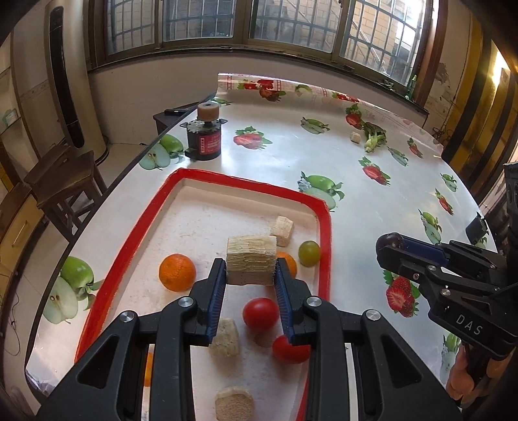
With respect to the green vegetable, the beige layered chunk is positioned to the left in the frame.
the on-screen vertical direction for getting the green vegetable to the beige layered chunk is down
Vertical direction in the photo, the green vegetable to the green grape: down.
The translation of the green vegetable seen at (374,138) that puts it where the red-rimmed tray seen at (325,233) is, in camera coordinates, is 23.2 centimeters to the left, 21.4 centimeters down and 19.4 centimeters back.
